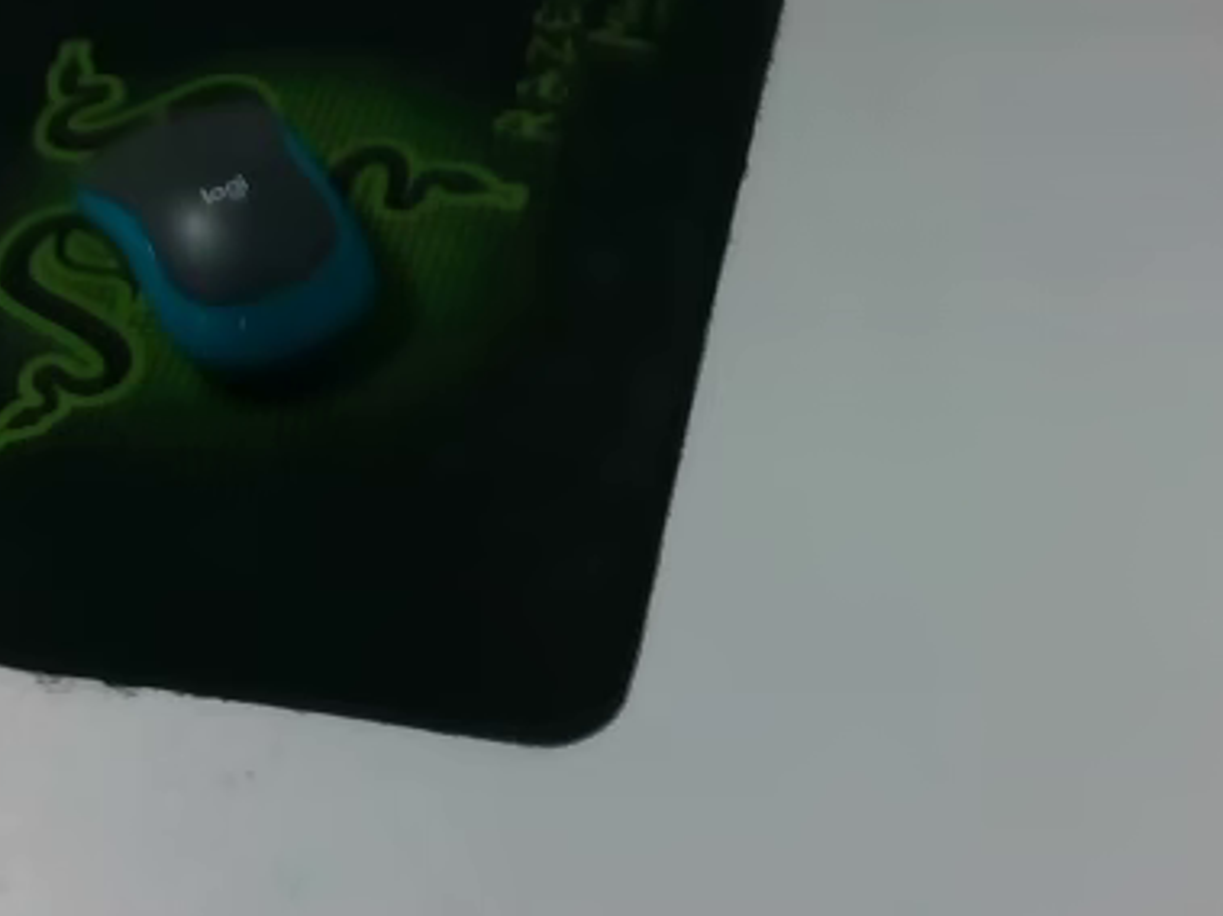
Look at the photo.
Q: Tell me the coordinates of the mouse in the camera's frame of reference, where the axes are x right, y down, z forward, in millimeters.
A: (-77, -43, 464)
